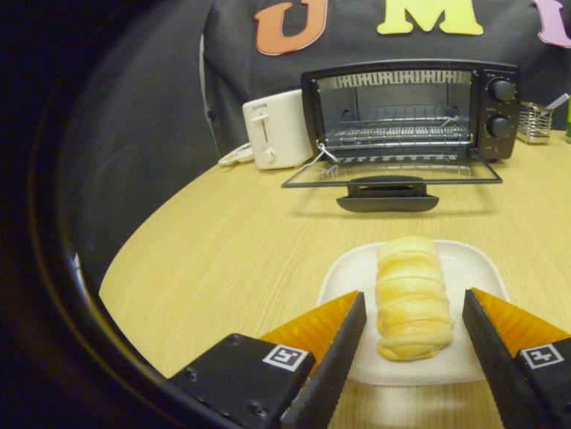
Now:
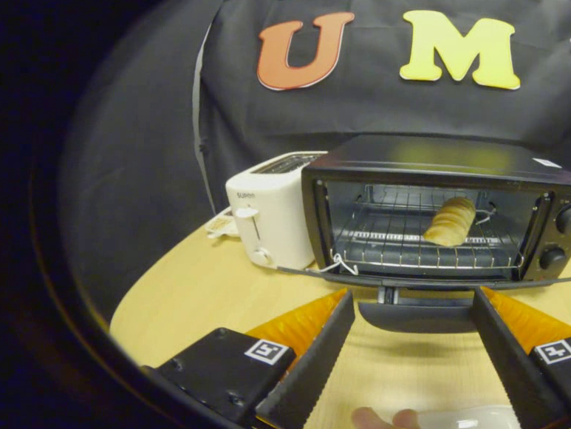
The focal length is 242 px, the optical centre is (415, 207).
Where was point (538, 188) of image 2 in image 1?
[469, 67]
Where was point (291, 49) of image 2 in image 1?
[284, 24]
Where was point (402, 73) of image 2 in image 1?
[380, 30]
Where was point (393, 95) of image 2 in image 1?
[373, 47]
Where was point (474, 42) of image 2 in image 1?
[439, 2]
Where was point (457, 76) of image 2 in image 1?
[426, 28]
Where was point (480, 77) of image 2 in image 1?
[446, 27]
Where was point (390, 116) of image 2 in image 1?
hidden
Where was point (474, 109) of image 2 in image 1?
[444, 51]
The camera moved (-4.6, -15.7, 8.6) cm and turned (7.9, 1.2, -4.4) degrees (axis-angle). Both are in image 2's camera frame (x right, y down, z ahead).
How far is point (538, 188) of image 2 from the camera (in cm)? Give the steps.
Same point in image 1: (469, 67)
Lens distortion: too large to triangulate
Depth: about 22.3 cm
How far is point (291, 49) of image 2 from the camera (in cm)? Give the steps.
Same point in image 1: (284, 24)
Lens distortion: too large to triangulate
Depth: about 49.2 cm
